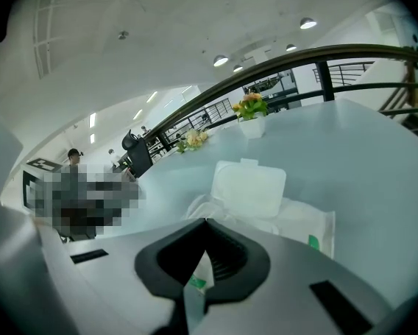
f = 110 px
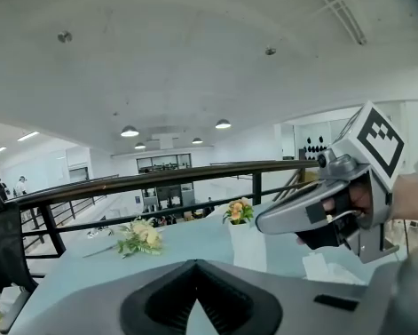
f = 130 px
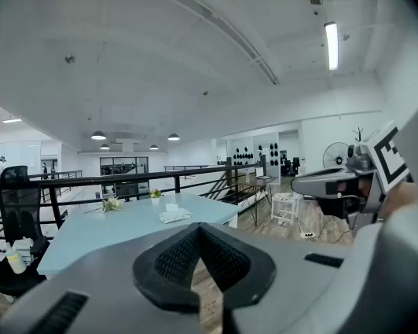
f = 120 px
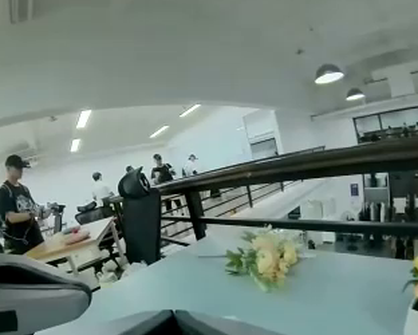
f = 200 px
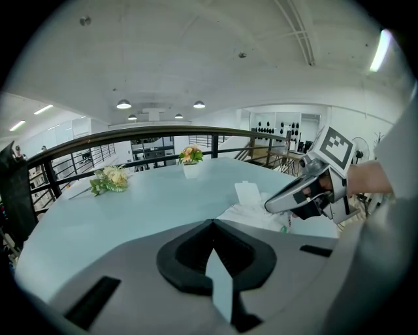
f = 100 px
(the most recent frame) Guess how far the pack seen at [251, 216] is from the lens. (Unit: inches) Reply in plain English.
Around 7.4 inches.
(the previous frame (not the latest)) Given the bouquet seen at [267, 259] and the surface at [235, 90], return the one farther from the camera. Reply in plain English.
That's the surface at [235, 90].
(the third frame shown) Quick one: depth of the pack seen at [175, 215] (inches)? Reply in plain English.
The depth is 27.8 inches.
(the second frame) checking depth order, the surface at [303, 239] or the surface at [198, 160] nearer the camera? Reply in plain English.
The surface at [303, 239] is nearer the lens.
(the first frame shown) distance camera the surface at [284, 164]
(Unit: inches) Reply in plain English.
Approximately 7.8 inches.
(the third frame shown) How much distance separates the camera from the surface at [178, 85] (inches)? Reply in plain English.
About 117.0 inches.
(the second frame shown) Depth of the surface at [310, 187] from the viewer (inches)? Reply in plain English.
Depth: 5.9 inches.
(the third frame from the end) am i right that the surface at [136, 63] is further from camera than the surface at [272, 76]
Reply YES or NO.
NO.
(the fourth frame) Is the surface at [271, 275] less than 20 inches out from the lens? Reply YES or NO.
YES.
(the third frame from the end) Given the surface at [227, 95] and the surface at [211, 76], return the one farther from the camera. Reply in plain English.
The surface at [227, 95] is the farther one.
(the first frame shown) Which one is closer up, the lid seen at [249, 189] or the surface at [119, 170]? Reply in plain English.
Should be the lid seen at [249, 189].
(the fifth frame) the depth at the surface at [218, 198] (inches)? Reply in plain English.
Looks like 12.0 inches.
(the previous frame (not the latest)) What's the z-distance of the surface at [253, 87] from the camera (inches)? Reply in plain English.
Depth: 165.0 inches.
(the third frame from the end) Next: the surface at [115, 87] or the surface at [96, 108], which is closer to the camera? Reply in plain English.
The surface at [115, 87].
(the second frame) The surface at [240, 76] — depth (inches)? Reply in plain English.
136.4 inches from the camera.
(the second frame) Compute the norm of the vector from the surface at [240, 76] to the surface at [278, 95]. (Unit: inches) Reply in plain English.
Roughly 43.5 inches.
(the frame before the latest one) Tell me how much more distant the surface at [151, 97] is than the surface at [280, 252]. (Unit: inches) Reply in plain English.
I'd say 99.9 inches.
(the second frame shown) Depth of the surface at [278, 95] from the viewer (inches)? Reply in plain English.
I'd estimate 133.0 inches.
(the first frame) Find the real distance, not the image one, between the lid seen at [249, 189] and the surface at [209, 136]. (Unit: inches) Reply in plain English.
Estimated: 22.3 inches.
